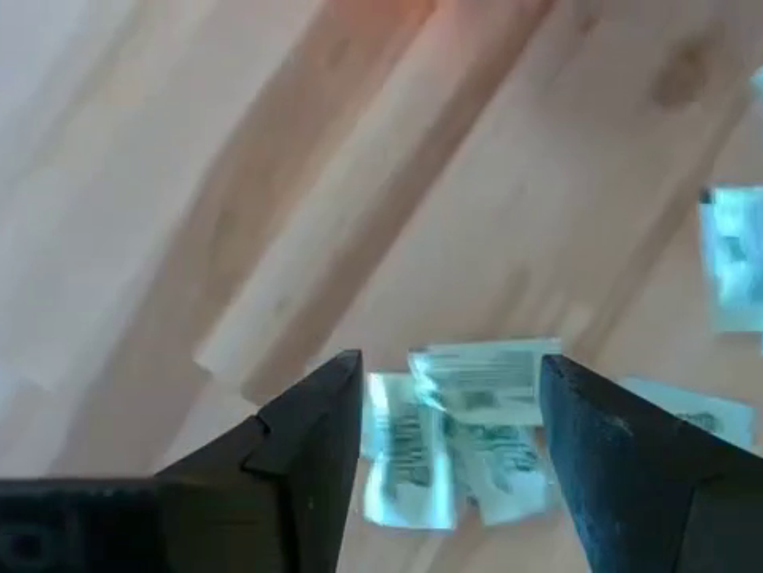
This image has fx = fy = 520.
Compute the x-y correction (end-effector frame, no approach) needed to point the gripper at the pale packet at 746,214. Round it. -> You'd go 13 centimeters right and 1 centimeter up.
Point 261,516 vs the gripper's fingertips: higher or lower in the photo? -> Point 261,516 is lower in the photo.
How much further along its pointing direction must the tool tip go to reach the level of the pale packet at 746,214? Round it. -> 12 centimeters from the fingertips.
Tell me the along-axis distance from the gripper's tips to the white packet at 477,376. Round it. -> About 9 centimeters, forward only.
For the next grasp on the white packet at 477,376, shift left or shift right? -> The answer is right.
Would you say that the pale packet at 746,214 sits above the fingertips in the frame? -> Yes.
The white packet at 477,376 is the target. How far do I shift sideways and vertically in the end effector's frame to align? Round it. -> Move 2 centimeters right and 5 centimeters down.
